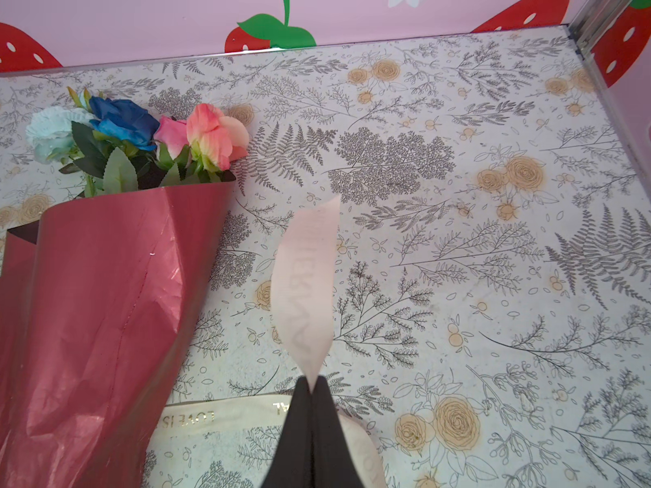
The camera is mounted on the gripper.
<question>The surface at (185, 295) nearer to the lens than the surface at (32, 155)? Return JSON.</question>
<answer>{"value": true}</answer>
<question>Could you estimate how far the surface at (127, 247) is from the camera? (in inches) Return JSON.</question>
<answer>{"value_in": 8.5}</answer>
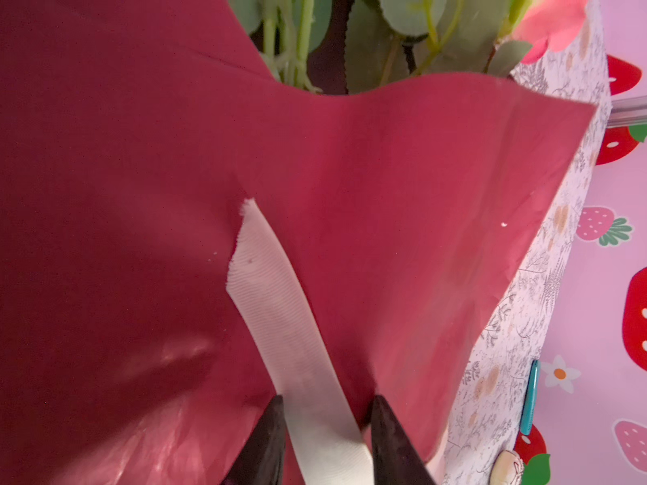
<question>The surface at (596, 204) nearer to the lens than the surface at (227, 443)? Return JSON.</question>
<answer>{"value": false}</answer>
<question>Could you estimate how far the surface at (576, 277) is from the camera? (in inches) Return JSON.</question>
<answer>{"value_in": 20.7}</answer>
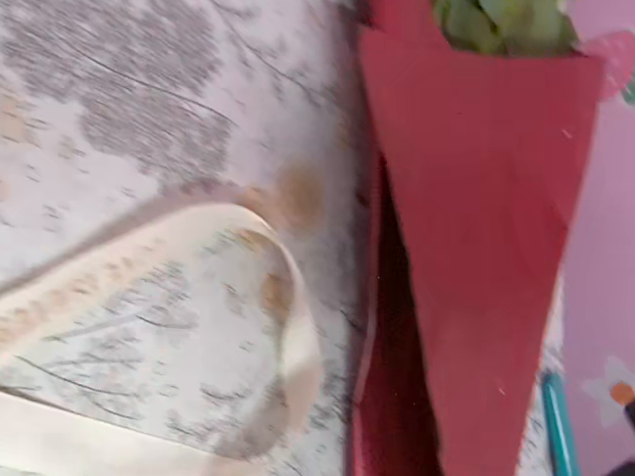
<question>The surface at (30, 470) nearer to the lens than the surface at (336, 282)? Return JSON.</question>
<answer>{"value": true}</answer>
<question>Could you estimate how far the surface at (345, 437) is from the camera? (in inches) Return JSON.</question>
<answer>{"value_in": 15.9}</answer>
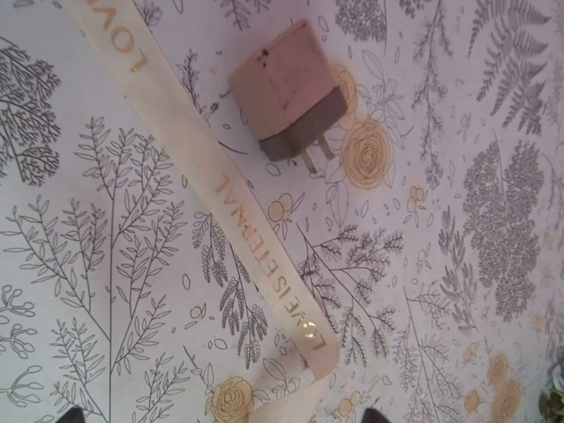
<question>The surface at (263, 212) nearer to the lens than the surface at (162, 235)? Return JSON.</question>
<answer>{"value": false}</answer>
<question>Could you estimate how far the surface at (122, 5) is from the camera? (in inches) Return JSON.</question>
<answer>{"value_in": 5.3}</answer>
